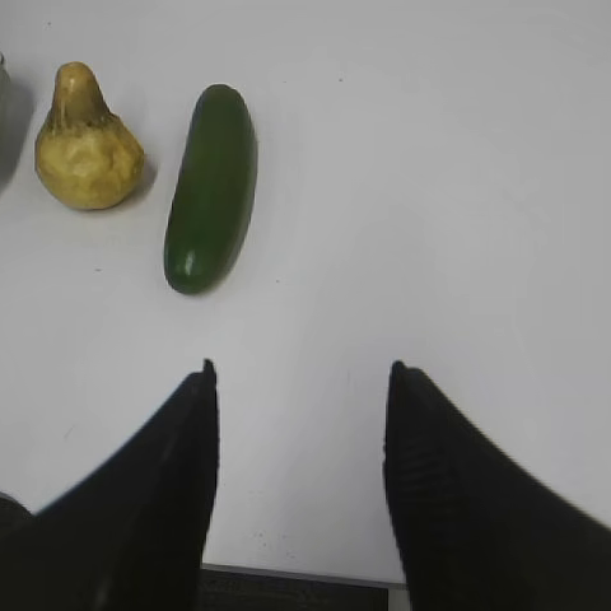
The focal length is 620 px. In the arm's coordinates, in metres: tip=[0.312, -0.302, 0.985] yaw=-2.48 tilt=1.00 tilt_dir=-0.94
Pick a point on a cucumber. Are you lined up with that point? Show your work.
Cucumber: at (211, 185)
Going straight down, the gripper lands at: (275, 580)
Offset right in the image ≈ -0.043 m
Offset up in the image ≈ 0.223 m
Image right, in the arm's axes = (cos(yaw), sin(yaw)) = (cos(-2.48), sin(-2.48)) = (-0.789, -0.614)
Image up, in the arm's axes = (-sin(yaw), cos(yaw)) = (0.614, -0.789)
Move = offset right × image right + offset up × image up = -0.043 × (-0.789, -0.614) + 0.223 × (0.614, -0.789) = (0.171, -0.150) m
Goal = tip + move = (0.312, -0.302) + (0.171, -0.150) = (0.483, -0.452) m
Length of the move = √(0.171² + (-0.150)²) = 0.227 m
Lined up (within 0.02 m)? 0.227 ≥ 0.02, so no
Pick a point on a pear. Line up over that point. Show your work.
Pear: at (85, 141)
Going straight down, the gripper lands at: (275, 580)
Offset right in the image ≈ -0.121 m
Offset up in the image ≈ 0.243 m
Image right, in the arm's axes = (cos(yaw), sin(yaw)) = (cos(-2.48), sin(-2.48)) = (-0.789, -0.614)
Image up, in the arm's axes = (-sin(yaw), cos(yaw)) = (0.614, -0.789)
Move = offset right × image right + offset up × image up = -0.121 × (-0.789, -0.614) + 0.243 × (0.614, -0.789) = (0.245, -0.117) m
Goal = tip + move = (0.312, -0.302) + (0.245, -0.117) = (0.557, -0.419) m
Length of the move = √(0.245² + (-0.117)²) = 0.272 m
Lined up before the move (within 0.02 m)? 0.272 ≥ 0.02, so no
